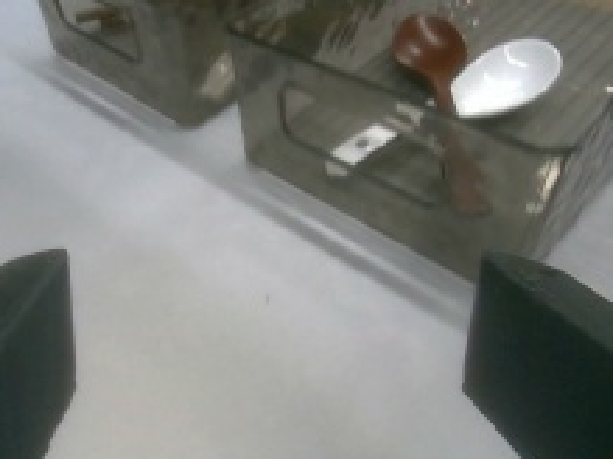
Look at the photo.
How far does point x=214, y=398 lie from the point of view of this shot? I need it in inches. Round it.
9 in
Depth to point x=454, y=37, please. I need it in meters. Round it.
0.37 m
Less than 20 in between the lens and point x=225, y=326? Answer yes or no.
yes
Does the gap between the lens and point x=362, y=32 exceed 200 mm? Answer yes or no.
yes
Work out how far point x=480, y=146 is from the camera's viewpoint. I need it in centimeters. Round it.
22 cm
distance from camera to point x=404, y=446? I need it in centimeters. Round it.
22 cm
